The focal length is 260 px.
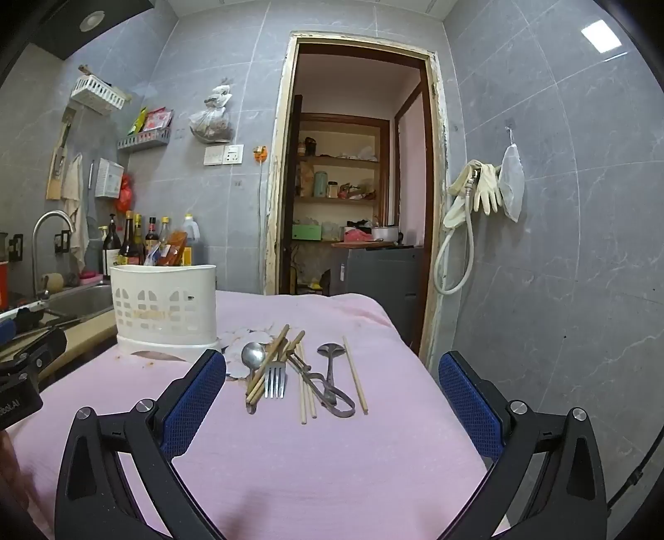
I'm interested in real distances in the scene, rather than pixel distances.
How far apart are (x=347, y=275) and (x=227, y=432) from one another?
123.0 centimetres

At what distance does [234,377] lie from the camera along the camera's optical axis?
28.0cm

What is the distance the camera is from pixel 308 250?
2.337m

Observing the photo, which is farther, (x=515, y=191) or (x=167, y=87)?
(x=167, y=87)

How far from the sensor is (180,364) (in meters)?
0.294

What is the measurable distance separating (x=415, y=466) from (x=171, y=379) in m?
0.286

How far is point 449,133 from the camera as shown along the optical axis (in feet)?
3.113

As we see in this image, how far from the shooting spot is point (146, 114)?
30.69 inches

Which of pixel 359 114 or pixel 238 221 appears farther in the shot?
pixel 359 114

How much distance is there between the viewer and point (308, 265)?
2.349 metres

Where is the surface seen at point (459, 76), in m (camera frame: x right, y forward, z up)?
(0.654, 0.854, 1.010)

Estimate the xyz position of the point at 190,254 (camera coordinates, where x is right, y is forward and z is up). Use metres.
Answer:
(-0.522, 0.856, 0.088)

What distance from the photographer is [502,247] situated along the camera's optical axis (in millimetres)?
766

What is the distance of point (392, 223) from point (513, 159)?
153.4cm

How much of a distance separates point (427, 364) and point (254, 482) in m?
1.131

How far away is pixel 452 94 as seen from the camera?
35.79 inches

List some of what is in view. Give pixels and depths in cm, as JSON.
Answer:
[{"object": "fork", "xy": [275, 378], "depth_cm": 28.5}, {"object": "doorway", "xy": [356, 187], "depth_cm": 226.6}, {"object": "ladle-like spoon", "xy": [330, 353], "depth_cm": 36.7}]
